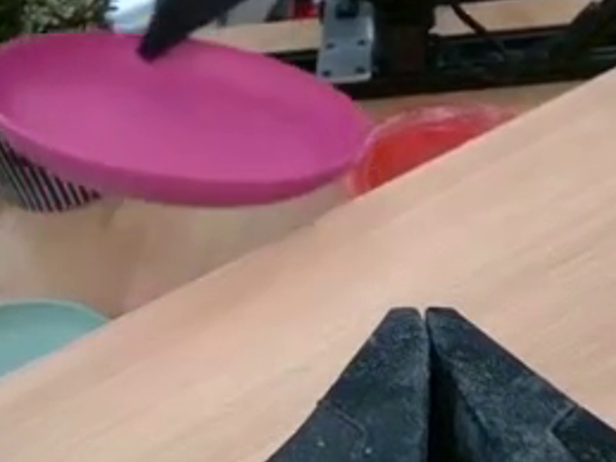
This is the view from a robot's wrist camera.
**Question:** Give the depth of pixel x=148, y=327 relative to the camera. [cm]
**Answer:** about 30.7 centimetres

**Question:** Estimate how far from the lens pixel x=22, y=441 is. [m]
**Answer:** about 0.274 metres

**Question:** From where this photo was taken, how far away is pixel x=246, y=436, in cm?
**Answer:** about 26.0 centimetres

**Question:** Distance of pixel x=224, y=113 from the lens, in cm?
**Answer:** about 45.3 centimetres

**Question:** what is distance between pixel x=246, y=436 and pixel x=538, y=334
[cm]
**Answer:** about 10.8 centimetres

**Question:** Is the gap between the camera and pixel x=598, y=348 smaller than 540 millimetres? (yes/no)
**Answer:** yes

